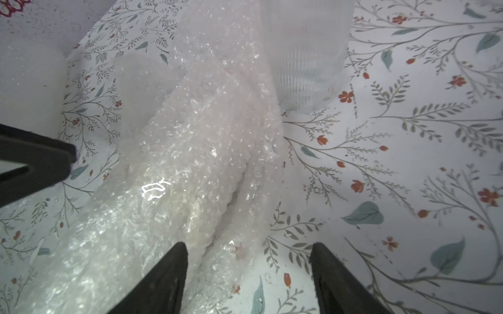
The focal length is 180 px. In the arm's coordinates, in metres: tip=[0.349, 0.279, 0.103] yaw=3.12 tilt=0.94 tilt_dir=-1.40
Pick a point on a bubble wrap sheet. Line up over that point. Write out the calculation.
Bubble wrap sheet: at (192, 183)
Where the gripper would land: (272, 250)
Gap right in the image ≈ -0.052 m
Gap up in the image ≈ 0.046 m
Image right, in the arm's axes = (cos(yaw), sin(yaw)) = (cos(3.12), sin(3.12)) = (-1.000, 0.022)
Image up, in the arm's axes = (-sin(yaw), cos(yaw)) = (-0.022, -1.000)
Move = gap right × image right + gap up × image up = -0.052 × (-1.000, 0.022) + 0.046 × (-0.022, -1.000) = (0.051, -0.047) m
Target = tip + move = (0.349, 0.279) + (0.051, -0.047) = (0.400, 0.232) m
Length of the move = √(0.051² + (-0.047)²) = 0.069 m
Lined up already (within 0.02 m)? 0.069 ≥ 0.02, so no
